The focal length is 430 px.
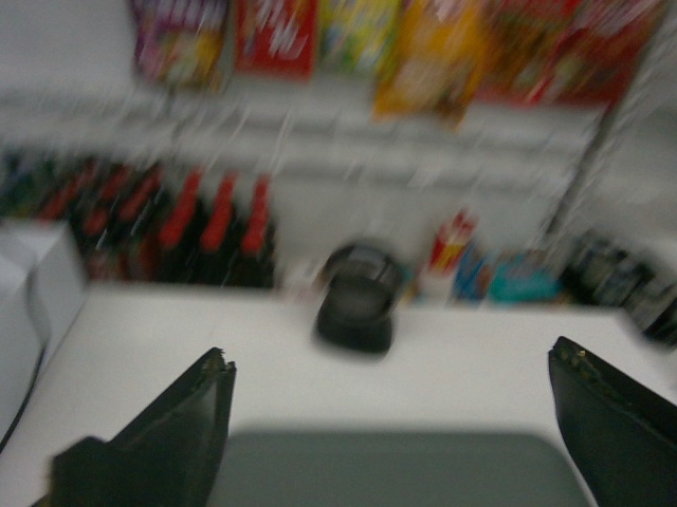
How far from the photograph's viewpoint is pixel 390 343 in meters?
0.493

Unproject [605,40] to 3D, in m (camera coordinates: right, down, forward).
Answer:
(0.458, -0.399, 0.763)

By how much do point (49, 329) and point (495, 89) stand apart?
799mm

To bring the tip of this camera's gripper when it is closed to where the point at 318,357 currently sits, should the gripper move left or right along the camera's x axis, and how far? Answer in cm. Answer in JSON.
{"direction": "left", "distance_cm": 4.2}

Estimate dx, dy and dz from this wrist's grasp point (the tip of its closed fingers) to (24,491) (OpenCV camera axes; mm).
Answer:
(-263, 158, 238)

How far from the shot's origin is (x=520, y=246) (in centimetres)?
109.0

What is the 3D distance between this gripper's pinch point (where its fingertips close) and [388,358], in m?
0.407

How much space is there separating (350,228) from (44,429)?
723 mm

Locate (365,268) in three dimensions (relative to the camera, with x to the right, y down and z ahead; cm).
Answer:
(1.7, 0.5, 44.1)

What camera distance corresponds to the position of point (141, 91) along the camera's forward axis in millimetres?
783

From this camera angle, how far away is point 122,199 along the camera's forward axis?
0.775 m

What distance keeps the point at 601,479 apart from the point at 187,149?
0.904 metres

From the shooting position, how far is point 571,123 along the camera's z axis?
89.9cm

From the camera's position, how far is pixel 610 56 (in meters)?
0.778

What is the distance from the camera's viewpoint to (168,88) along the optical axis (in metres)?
0.755

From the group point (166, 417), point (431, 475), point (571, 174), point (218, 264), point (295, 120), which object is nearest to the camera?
point (166, 417)

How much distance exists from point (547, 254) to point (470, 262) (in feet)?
0.876

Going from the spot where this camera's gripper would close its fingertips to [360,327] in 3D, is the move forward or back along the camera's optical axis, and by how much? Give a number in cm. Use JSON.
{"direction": "forward", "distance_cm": 37.6}

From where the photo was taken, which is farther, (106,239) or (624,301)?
(624,301)

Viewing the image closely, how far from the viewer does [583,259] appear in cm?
106.4

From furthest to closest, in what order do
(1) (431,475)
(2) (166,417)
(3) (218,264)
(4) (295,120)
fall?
1. (4) (295,120)
2. (3) (218,264)
3. (1) (431,475)
4. (2) (166,417)

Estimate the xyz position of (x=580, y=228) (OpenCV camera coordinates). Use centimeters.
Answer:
(57.0, -8.6, 105.4)

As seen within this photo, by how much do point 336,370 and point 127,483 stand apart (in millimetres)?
418

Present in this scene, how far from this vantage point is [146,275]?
2.687 ft

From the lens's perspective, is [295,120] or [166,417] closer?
[166,417]

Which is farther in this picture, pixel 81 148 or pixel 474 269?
pixel 474 269

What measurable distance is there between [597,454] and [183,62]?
2.646ft
